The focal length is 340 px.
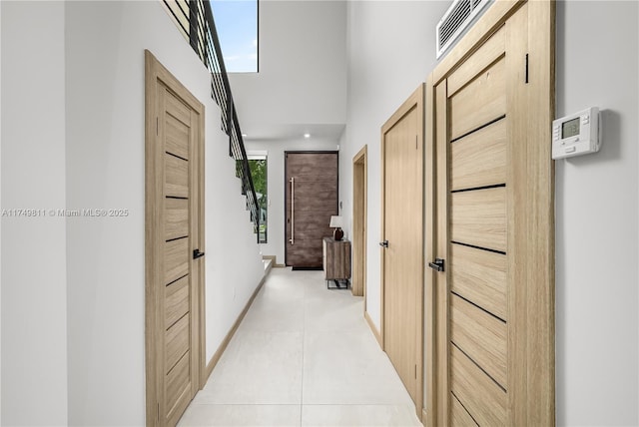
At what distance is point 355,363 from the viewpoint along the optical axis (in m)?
2.74

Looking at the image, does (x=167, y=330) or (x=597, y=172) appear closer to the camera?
(x=597, y=172)

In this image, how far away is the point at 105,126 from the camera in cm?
130

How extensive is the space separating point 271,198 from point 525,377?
619 cm

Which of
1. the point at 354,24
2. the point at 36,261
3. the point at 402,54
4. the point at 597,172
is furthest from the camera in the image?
the point at 354,24

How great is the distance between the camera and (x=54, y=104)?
41.8 inches

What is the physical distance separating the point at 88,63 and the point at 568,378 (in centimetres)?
178

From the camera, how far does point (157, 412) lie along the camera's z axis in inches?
66.3

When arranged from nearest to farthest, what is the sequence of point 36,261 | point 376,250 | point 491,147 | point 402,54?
point 36,261, point 491,147, point 402,54, point 376,250

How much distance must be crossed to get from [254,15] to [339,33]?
1511 millimetres

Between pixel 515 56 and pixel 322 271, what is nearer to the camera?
pixel 515 56

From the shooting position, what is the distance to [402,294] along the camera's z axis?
243 centimetres

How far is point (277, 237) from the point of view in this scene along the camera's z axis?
697 centimetres

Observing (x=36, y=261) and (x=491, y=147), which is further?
(x=491, y=147)

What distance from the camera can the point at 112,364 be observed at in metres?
1.33

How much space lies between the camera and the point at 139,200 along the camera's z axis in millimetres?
1561

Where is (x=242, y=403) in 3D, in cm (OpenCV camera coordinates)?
(-49, 120, 217)

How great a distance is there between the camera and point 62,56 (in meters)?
1.09

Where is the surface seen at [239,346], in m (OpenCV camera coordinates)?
(-0.71, 1.18, 3.05)

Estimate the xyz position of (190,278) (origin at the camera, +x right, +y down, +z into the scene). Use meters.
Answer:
(-0.83, 0.42, 2.21)

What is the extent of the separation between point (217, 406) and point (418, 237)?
162cm

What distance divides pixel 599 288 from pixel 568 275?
0.30 feet

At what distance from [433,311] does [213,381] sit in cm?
163
